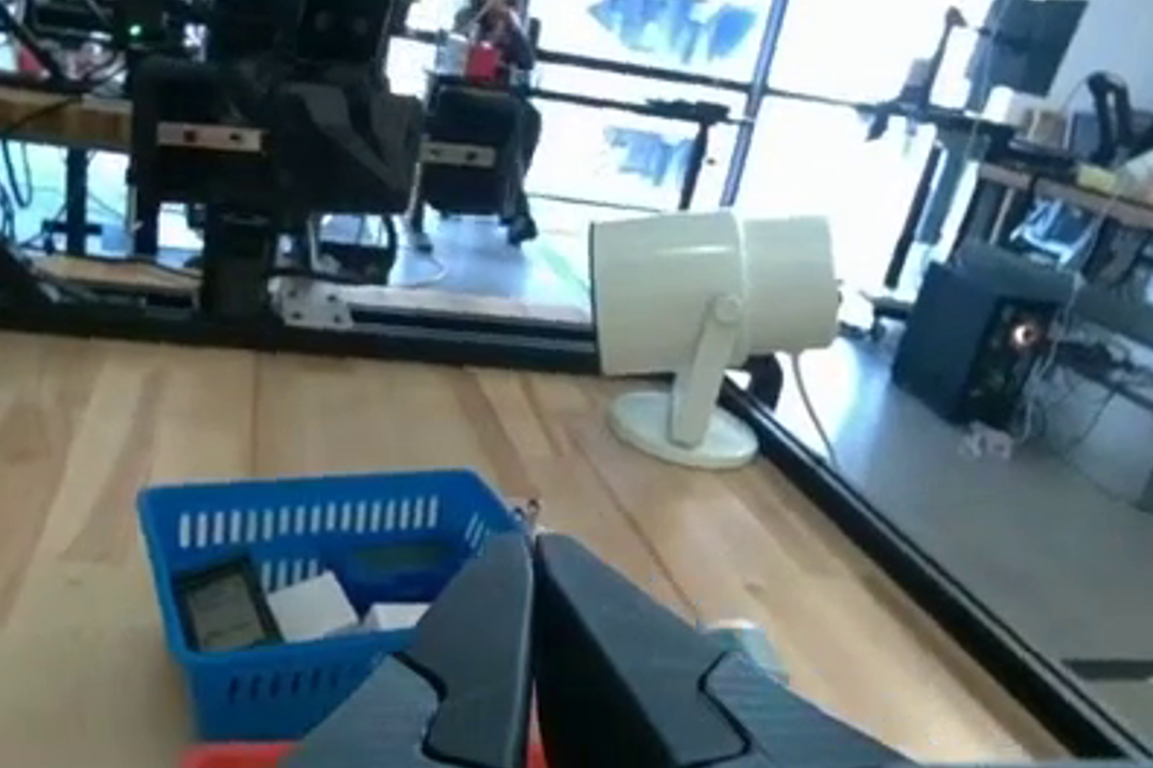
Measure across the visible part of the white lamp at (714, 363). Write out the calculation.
Real size: about 16.4 cm
Endpoints: (714, 213), (714, 466)
Apparent size = 466 - 213 = 253 px
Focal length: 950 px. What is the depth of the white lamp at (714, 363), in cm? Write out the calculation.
Depth = focal length * real size / apparent size = 950 * 16.4 / 253 = 61.6 cm
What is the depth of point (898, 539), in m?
0.547
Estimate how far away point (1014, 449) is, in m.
3.203
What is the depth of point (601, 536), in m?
0.526
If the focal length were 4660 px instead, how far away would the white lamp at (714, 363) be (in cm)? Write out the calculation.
Depth = focal length * real size / apparent size = 4660 * 16.4 / 253 = 302.1 cm
